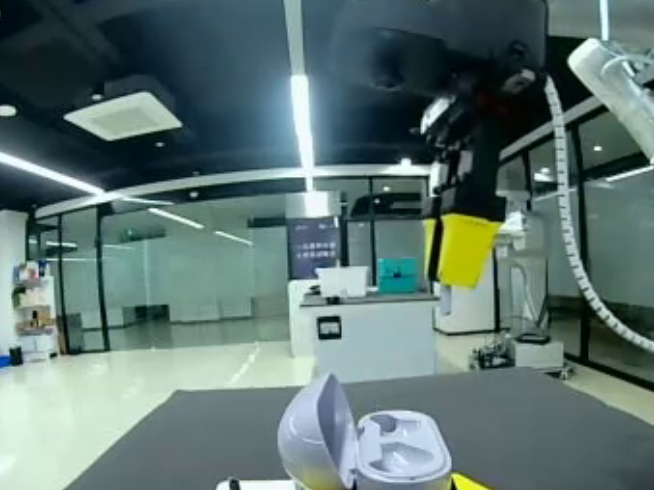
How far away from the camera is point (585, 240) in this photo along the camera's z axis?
2934 millimetres

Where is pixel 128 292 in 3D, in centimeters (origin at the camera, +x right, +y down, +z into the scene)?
(-256.4, 46.9, 474.9)

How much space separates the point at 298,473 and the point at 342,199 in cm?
470.7

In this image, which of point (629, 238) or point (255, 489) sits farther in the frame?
point (629, 238)

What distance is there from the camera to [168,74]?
111.95 inches

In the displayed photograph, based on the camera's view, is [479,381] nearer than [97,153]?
Yes

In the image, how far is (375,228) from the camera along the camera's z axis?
456.1 centimetres

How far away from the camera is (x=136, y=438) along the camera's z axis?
0.494 m

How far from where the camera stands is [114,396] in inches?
114.05

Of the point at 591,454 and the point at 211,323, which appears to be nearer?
the point at 591,454

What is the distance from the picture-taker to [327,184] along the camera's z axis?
15.762 ft

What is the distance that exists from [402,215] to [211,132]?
227.6 cm

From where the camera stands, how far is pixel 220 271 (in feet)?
15.580

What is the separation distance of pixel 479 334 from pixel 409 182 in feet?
6.368

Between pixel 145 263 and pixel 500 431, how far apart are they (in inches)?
199.04

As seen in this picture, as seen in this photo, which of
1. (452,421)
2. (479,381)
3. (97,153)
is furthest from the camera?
(97,153)

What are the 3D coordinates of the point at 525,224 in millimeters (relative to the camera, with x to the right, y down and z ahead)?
(1569, -209, 2994)

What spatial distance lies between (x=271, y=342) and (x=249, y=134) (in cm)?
225.4

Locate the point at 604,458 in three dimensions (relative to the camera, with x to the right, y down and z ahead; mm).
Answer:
(271, 205, 291)

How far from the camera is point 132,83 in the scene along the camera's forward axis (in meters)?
2.740

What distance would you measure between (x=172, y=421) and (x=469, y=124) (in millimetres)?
600

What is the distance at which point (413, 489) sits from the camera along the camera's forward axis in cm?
8.3

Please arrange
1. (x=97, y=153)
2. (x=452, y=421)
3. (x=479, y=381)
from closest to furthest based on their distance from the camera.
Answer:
(x=452, y=421) < (x=479, y=381) < (x=97, y=153)
